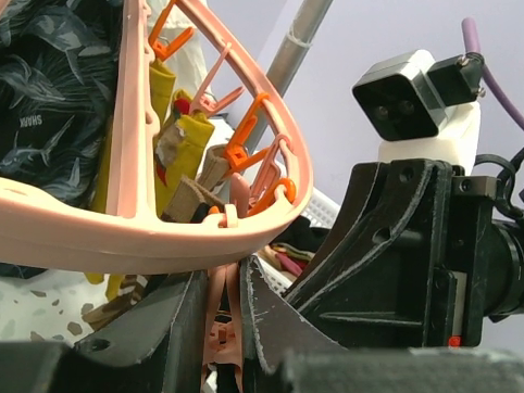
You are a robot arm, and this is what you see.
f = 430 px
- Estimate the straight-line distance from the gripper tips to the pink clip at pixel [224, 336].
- Around 0.025 m.
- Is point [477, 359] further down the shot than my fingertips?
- Yes.
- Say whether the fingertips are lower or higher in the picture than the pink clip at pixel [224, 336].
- Higher.
